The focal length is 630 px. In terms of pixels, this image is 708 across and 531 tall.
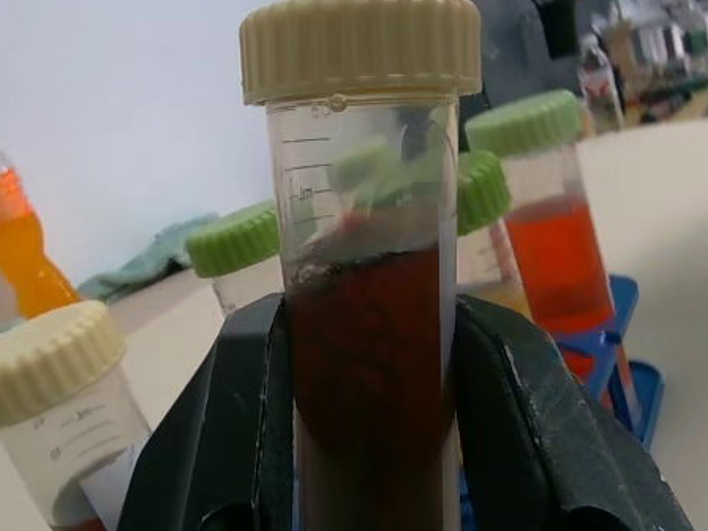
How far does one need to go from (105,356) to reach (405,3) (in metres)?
0.096

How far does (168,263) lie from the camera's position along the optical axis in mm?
731

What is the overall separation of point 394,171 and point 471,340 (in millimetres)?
25

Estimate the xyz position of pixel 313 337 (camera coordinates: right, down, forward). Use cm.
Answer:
(-0.6, 1.0, 8.5)

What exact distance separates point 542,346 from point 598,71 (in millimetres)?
1410

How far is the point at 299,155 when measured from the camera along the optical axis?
81 millimetres

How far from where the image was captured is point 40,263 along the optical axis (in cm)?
59.5

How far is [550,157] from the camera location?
0.603 feet

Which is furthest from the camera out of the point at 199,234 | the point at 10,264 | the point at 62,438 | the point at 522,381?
the point at 10,264

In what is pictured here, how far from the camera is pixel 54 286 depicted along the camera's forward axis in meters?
0.601

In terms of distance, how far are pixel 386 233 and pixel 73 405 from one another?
83 mm

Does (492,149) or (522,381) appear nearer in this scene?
(522,381)

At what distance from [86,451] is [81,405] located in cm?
1.1

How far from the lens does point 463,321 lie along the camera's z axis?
87 millimetres

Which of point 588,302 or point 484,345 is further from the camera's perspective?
point 588,302

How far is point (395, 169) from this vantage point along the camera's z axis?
7.9cm

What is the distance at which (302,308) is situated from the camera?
3.37 inches

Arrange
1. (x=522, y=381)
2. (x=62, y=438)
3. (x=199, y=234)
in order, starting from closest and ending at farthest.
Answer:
1. (x=522, y=381)
2. (x=62, y=438)
3. (x=199, y=234)

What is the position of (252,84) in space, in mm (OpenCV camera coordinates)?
(-13, -24, 81)

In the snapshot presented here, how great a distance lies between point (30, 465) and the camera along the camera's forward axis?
127 mm

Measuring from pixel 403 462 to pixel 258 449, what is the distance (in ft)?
0.094

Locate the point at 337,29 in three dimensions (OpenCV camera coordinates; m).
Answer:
(-0.002, -0.028, 0.073)

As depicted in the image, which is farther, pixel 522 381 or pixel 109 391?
pixel 109 391
